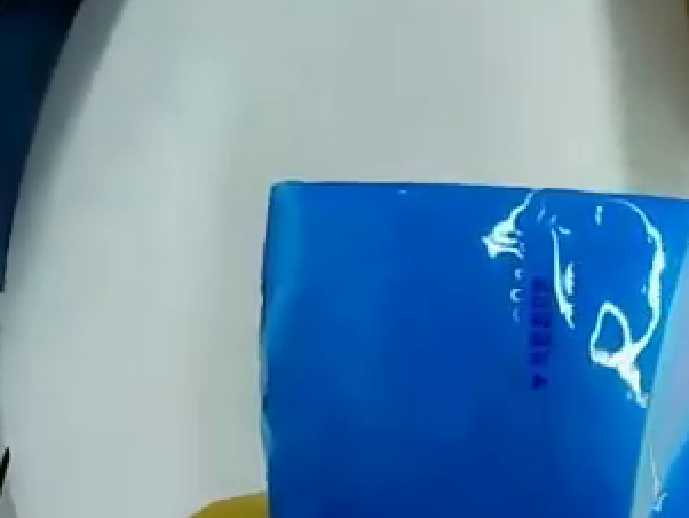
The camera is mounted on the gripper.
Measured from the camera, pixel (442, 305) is 6 centimetres away.
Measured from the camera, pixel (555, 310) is 6 centimetres away.
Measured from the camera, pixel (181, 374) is 14 centimetres away.
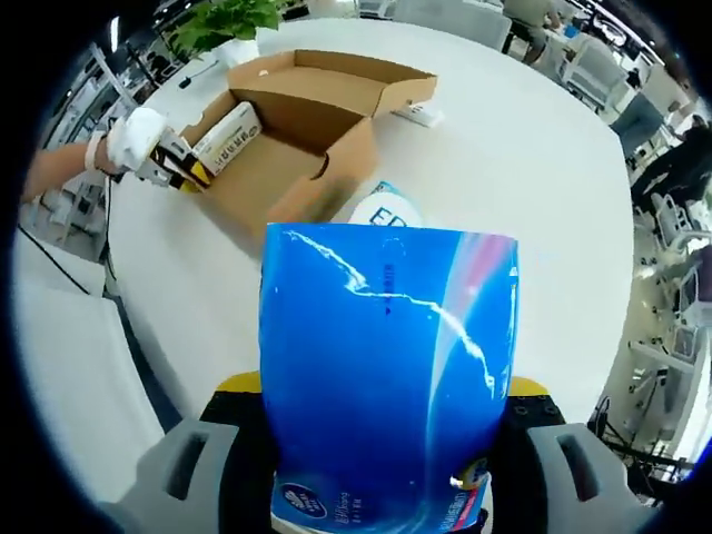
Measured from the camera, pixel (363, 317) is 6 centimetres away.
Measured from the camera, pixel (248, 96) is 25 centimetres away.
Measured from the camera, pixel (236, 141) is 28 centimetres away.
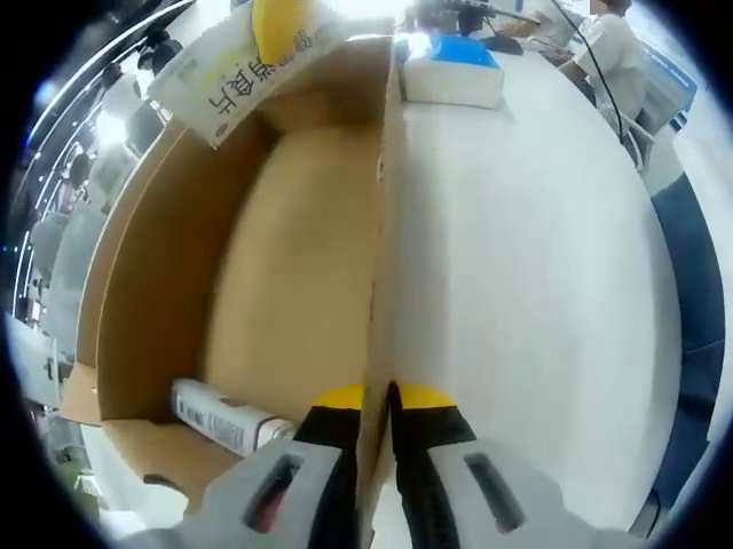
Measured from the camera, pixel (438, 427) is 7 centimetres away.
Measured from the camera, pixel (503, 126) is 18 centimetres away.
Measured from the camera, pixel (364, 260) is 15 centimetres away.
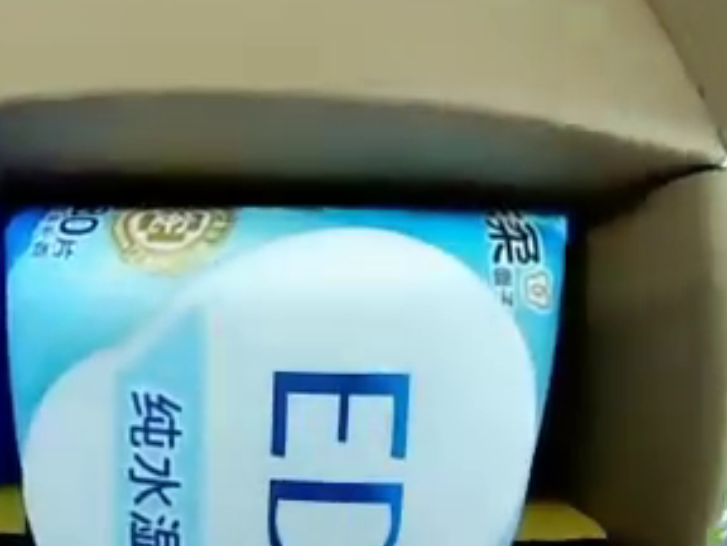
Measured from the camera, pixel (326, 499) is 7 centimetres away.
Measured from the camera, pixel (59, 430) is 7 centimetres away.
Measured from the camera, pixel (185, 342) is 7 centimetres away.
